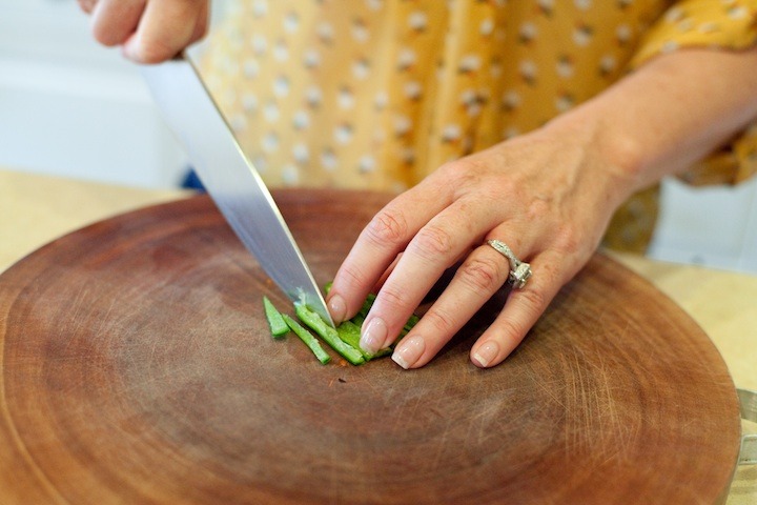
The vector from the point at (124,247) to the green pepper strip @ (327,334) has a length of 14 centimeters.
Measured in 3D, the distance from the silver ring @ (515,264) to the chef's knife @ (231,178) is 17 centimeters.
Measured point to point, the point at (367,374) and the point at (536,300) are 10 centimeters apart.
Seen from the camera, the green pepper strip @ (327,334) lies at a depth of 57 centimeters.
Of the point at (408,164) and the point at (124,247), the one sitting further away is the point at (408,164).
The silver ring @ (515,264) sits 58 centimeters from the camera.
